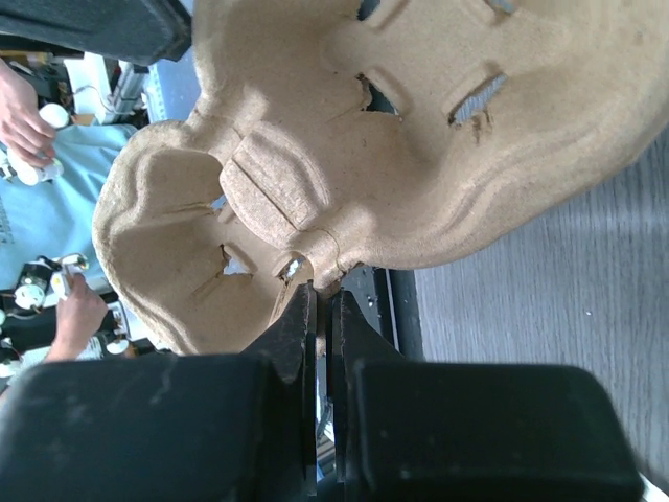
### please estimate depth for the spot at pixel (448, 301)
Use millimetres. Answer in JSON.
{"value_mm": 249}

### Depth reading at the spot at pixel (428, 212), in millimetres? Answer in JSON.
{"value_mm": 111}

### Find the real distance, not the image one, between the spot at pixel (293, 185) and the spot at pixel (428, 212). Use millimetres. Answer in JSON.
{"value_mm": 40}

### Which of the two, the spot at pixel (232, 325) or the spot at pixel (507, 119), is further from the camera? Answer in JSON.
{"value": "spot at pixel (232, 325)"}

### From the camera, how far is the spot at pixel (353, 212), in millimetres? Answer in JSON.
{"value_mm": 121}

